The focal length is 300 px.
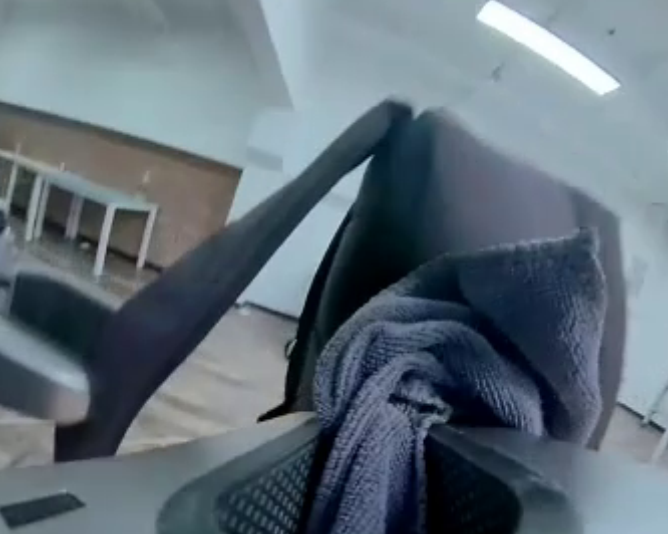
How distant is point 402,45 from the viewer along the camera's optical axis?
2.796m

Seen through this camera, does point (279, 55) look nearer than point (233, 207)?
Yes

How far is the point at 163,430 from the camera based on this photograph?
1.226 metres

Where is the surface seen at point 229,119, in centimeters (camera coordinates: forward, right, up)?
(304.1, -114.6, 157.0)

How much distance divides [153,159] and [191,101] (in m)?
0.781

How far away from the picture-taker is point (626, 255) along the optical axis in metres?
3.115

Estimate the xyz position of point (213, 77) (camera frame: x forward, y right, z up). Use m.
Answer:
(2.949, -1.362, 2.056)

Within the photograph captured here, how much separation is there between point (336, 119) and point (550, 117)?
8.136ft

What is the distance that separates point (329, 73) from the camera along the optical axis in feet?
9.517

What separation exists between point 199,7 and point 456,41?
112.52 inches

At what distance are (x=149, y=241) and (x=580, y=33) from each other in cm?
480.4

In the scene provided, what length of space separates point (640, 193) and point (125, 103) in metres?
6.798

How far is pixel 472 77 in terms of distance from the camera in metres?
2.772

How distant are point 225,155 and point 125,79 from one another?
169.0cm

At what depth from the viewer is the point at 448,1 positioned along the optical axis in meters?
2.012

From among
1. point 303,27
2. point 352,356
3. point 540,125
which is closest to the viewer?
point 352,356

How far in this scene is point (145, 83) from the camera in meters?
2.962

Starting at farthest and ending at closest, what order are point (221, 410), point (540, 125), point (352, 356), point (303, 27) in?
point (540, 125) > point (303, 27) > point (221, 410) > point (352, 356)

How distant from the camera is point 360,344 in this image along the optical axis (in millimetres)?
94

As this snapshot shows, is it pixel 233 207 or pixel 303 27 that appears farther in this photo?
pixel 233 207

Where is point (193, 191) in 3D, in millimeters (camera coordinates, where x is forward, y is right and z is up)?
(3227, -1569, 824)

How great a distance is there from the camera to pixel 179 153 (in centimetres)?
315.6

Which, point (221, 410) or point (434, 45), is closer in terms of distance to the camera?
point (221, 410)
